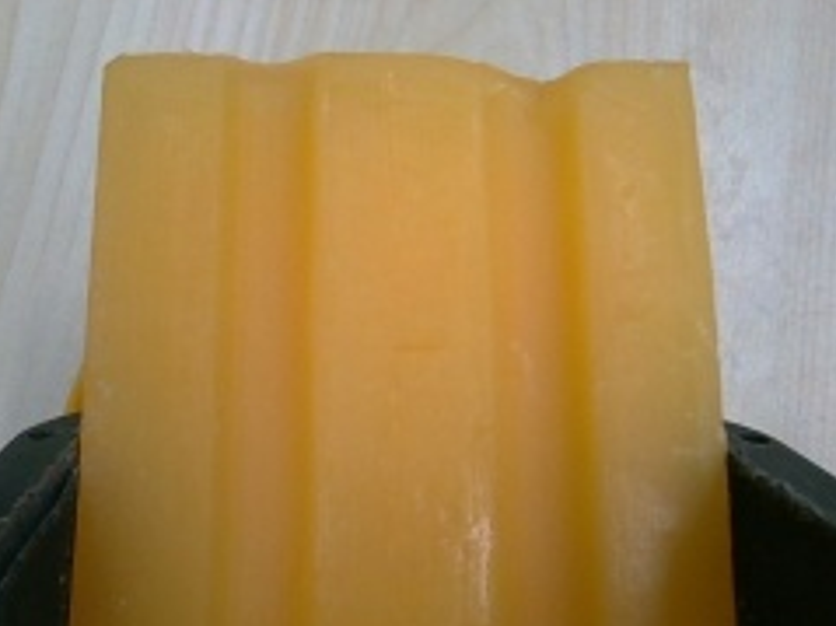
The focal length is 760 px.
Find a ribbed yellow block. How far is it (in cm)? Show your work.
Location: (400, 424)
Edge pixels: (82, 440), (722, 440)
Size in the image = 722 − 82 = 640 px
True size ≈ 6.6 cm
Distance from the camera = focal length × true size ÷ size in the image = 760 × 6.6 ÷ 640 = 7.8 cm
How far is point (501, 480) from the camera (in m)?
0.076
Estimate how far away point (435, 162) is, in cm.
8.1
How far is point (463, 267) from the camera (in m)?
0.079
